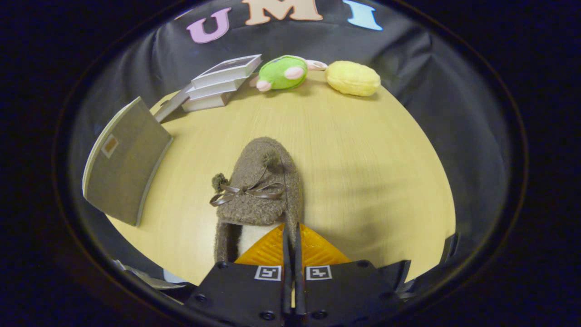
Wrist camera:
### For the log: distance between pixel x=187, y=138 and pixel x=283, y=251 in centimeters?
roughly 36.8cm

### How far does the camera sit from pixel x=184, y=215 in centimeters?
roughly 19.3cm

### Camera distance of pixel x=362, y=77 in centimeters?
roughly 29.4cm

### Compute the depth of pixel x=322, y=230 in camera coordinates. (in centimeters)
roughly 17.9cm

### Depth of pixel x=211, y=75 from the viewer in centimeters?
roughly 26.8cm

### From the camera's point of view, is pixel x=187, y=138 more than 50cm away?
no

